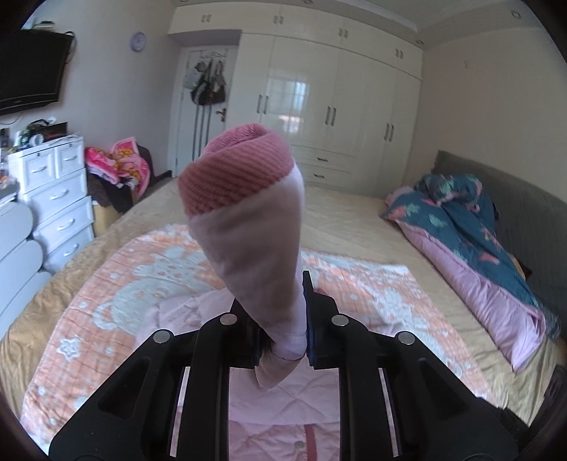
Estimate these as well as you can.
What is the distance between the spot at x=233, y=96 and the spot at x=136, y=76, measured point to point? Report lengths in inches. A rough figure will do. It comes to 47 inches.
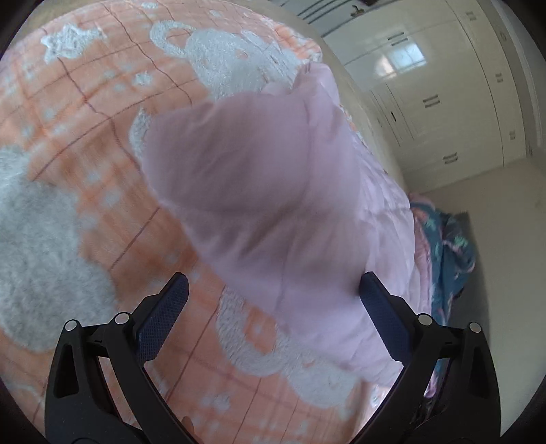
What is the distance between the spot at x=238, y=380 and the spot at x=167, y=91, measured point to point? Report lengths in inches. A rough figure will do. It comes to 10 inches.
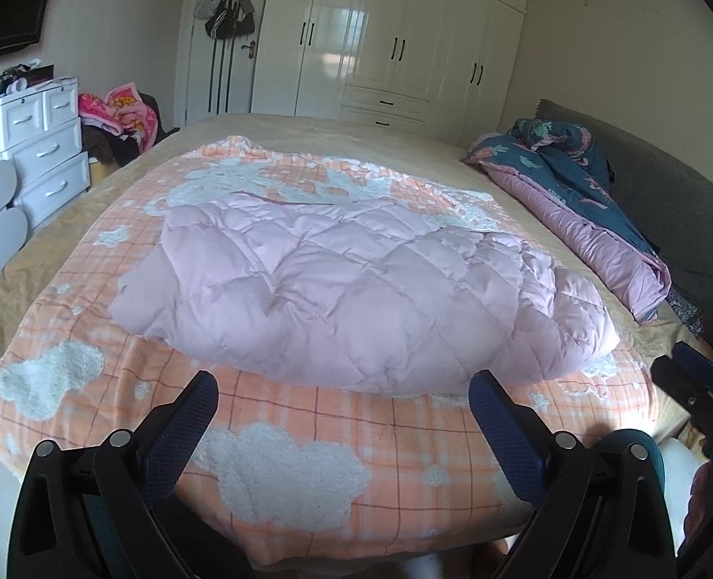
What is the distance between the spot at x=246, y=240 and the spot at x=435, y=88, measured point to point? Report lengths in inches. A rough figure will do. It comes to 113 inches.
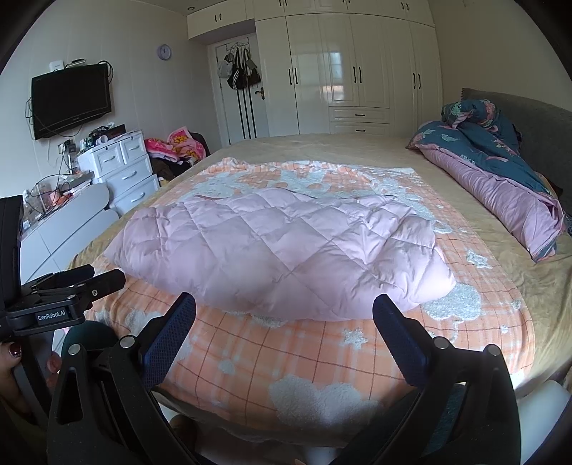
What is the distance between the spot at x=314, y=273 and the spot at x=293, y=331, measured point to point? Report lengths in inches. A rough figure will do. It comes to 4 inches.
